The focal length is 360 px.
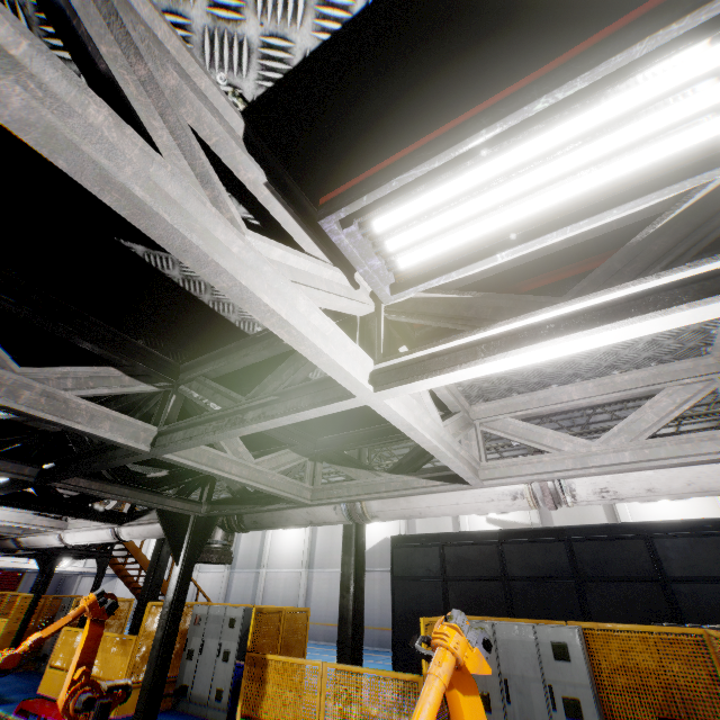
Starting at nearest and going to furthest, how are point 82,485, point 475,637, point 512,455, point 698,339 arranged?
point 698,339 → point 475,637 → point 82,485 → point 512,455

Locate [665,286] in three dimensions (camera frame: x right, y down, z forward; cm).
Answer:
(119, -29, 140)

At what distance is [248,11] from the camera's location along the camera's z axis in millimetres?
1263

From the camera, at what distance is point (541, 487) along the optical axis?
316 centimetres

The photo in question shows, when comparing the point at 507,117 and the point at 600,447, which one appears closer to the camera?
the point at 507,117

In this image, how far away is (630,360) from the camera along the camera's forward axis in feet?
9.76

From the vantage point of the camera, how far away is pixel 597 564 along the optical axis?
33.7 ft

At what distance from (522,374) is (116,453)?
11.9ft

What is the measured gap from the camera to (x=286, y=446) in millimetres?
4859

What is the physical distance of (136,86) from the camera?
113 cm

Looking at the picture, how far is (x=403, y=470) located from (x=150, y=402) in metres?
2.56

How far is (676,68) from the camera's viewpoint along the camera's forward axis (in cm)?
109

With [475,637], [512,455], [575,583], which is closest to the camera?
[475,637]

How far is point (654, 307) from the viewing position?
54.9 inches

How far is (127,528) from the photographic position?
614 centimetres

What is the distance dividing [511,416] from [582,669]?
5.38 metres

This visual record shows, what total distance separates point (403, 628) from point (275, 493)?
1148 cm

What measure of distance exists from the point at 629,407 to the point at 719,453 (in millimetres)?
14448

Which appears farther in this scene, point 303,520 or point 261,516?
point 261,516

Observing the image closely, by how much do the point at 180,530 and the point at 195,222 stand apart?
16.2 feet

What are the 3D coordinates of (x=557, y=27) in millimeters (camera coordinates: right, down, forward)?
(698, -1176, 1273)

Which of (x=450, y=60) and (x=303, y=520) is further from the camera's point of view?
(x=303, y=520)

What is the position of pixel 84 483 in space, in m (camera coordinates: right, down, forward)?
(-3.12, 1.40, 4.09)
